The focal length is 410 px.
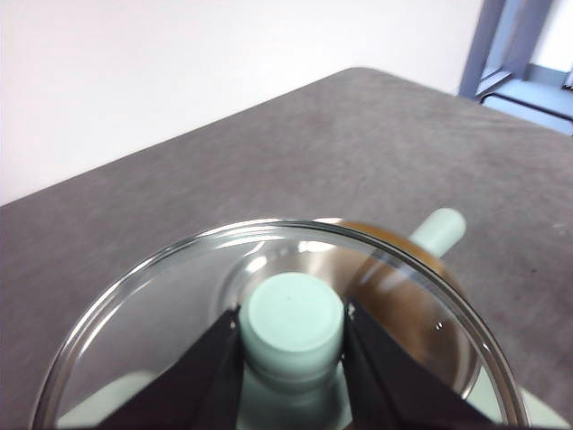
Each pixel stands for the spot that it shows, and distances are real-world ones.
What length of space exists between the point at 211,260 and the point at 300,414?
85mm

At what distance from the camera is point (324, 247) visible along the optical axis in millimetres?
189

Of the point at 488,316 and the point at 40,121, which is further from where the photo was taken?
the point at 40,121

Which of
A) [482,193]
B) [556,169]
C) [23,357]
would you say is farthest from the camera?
[556,169]

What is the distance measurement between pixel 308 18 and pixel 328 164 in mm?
324

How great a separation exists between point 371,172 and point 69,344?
52.4cm

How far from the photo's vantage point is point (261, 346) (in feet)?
0.339

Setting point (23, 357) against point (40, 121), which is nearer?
point (23, 357)

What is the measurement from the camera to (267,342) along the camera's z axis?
0.337 ft

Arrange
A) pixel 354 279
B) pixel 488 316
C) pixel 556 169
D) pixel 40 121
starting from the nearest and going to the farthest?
pixel 354 279 < pixel 488 316 < pixel 40 121 < pixel 556 169

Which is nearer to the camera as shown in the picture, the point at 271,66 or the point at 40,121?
the point at 40,121

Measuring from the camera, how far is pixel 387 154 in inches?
25.86

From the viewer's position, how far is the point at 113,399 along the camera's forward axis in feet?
0.476

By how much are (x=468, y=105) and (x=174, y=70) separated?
0.551 metres

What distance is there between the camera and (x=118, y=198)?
0.553 m

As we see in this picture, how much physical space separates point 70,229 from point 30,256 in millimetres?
53

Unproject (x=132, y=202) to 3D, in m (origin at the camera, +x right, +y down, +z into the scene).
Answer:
(-0.203, -0.016, 0.547)

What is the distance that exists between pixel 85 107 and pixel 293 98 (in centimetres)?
38.9

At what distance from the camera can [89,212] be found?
528 millimetres

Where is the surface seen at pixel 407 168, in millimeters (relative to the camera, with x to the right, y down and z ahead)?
(184, -71, 625)

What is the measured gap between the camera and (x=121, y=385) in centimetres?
14.9

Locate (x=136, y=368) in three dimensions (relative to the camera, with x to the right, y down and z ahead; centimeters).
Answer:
(-5.5, 5.7, 15.4)

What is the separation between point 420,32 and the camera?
3.516 ft
